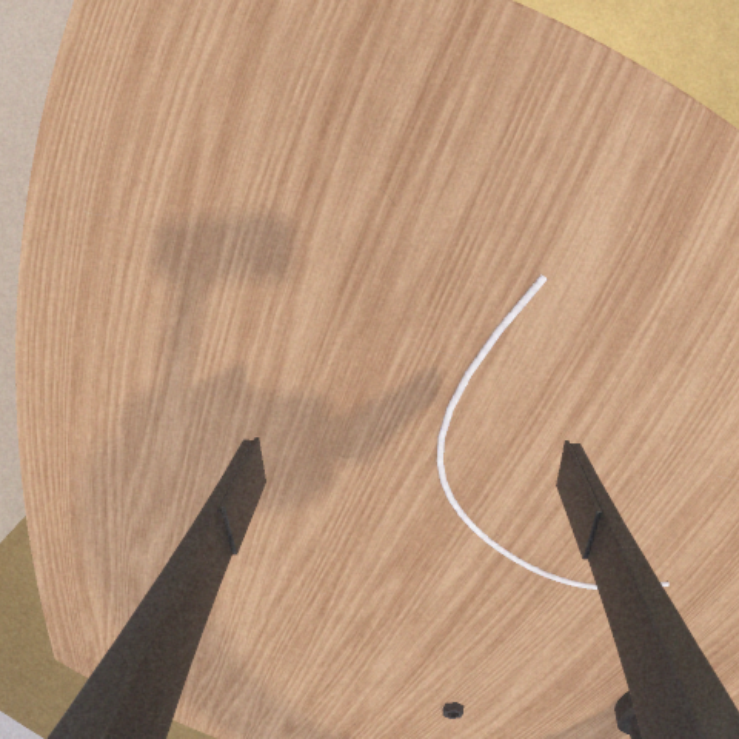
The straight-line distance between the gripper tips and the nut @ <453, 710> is 0.338 m.
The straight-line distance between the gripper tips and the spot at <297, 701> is 0.382 m.
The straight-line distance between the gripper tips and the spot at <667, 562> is 0.242 m.
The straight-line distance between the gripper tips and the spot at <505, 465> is 0.134 m.
